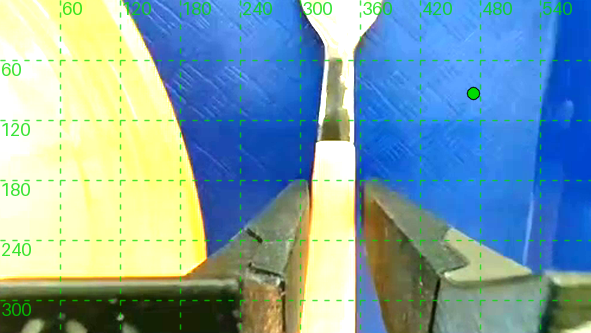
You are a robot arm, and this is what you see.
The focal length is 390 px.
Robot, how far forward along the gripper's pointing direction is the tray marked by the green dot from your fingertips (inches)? 0.6
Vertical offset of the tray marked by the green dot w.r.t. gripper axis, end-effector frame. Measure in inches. 1.0 up
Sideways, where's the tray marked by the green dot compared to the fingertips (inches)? 1.6 right
